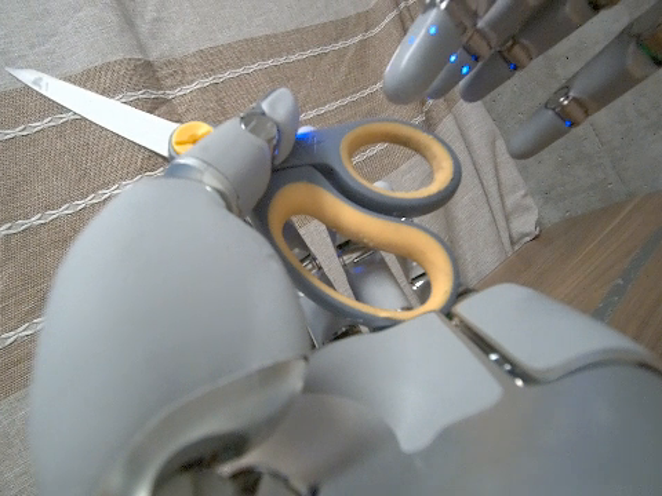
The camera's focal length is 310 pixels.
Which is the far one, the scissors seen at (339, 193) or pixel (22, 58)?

Of the scissors seen at (339, 193) and pixel (22, 58), the camera is farther from pixel (22, 58).

